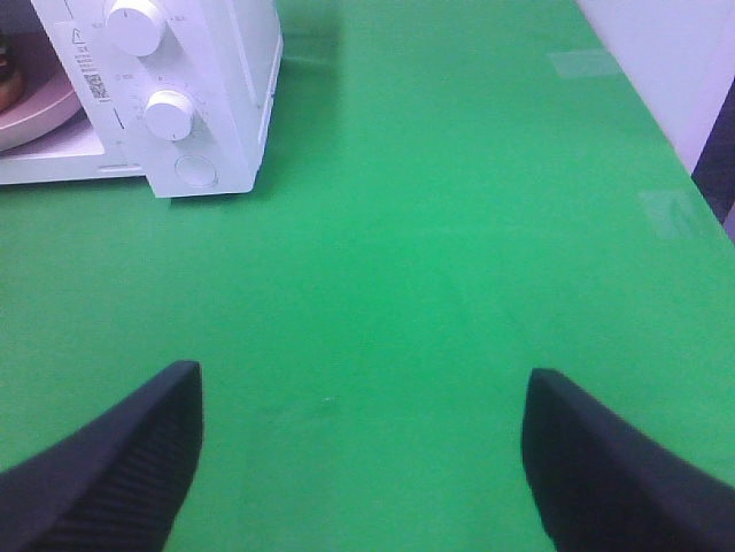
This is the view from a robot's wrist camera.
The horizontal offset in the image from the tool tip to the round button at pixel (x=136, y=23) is 15.1 centimetres to the left.
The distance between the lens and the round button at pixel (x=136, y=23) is 39.3 centimetres.
